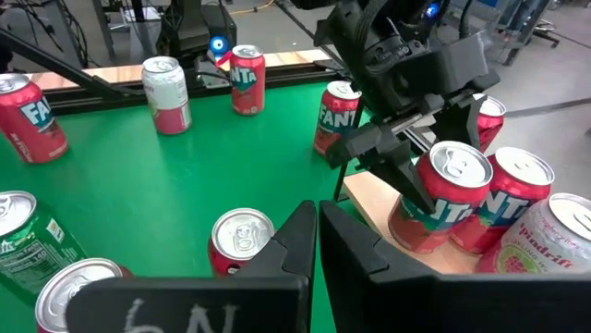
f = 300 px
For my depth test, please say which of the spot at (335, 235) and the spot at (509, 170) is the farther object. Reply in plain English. Between the spot at (335, 235) and the spot at (509, 170), the one lying at greater depth is the spot at (509, 170).
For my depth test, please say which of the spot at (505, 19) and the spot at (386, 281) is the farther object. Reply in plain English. Between the spot at (505, 19) and the spot at (386, 281), the one lying at greater depth is the spot at (505, 19).
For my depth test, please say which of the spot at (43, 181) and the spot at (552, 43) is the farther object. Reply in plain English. Between the spot at (43, 181) and the spot at (552, 43), the one lying at greater depth is the spot at (552, 43).
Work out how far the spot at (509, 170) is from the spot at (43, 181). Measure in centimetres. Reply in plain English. The distance of the spot at (509, 170) from the spot at (43, 181) is about 59.2 centimetres.
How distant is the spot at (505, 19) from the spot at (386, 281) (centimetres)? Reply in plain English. The direct distance between the spot at (386, 281) and the spot at (505, 19) works out to 368.4 centimetres.
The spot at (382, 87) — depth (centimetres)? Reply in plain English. From where the picture was taken, the spot at (382, 87) is about 26.7 centimetres away.
